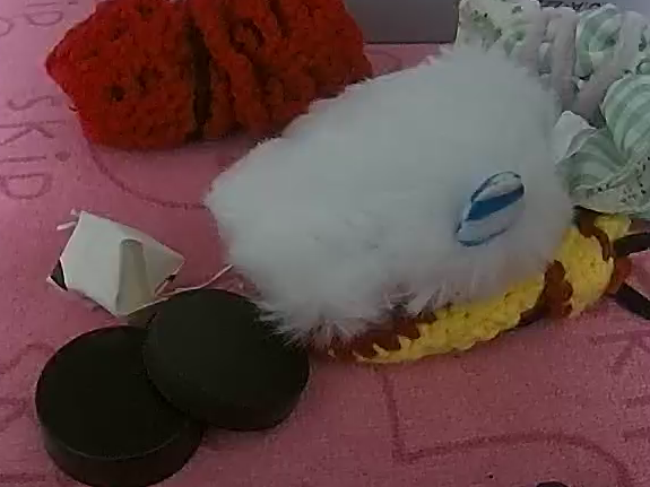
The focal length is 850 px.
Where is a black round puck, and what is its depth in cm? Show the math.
Position in the image: (113, 432)
Edges: (48, 453), (154, 388)
Size in pixels = √((154 − 48)² + (453 − 388)²) = 124 px
True size ≈ 2.4 cm
Depth = focal length × true size ÷ size in pixels = 850 × 2.4 ÷ 124 = 16.5 cm
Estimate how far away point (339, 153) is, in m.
0.159
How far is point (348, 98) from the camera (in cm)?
17.0
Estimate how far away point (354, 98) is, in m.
0.169
